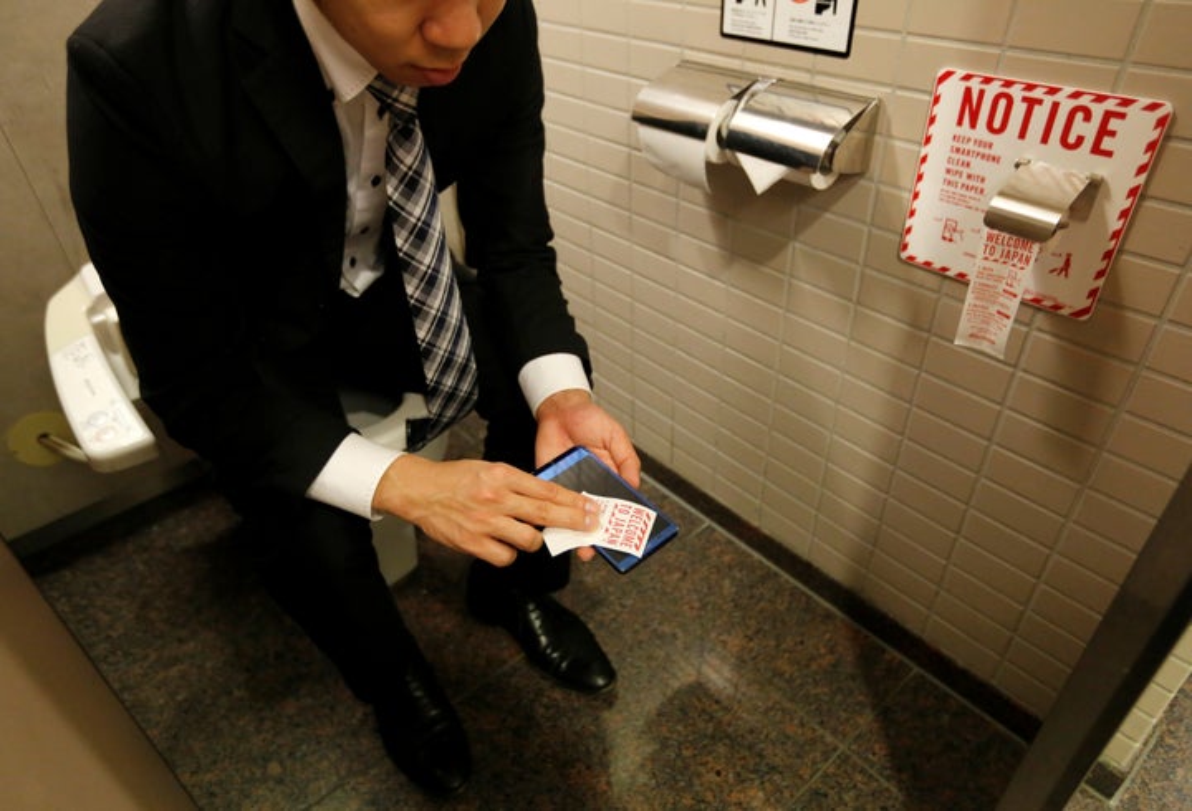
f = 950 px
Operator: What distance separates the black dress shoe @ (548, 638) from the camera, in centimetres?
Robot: 130.8
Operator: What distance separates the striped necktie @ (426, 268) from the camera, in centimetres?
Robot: 103.3
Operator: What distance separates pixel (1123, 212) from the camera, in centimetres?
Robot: 86.0
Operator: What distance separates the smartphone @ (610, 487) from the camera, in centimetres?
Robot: 96.8
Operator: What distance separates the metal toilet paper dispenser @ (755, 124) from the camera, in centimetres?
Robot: 102.3
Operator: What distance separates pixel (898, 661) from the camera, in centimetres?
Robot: 132.1
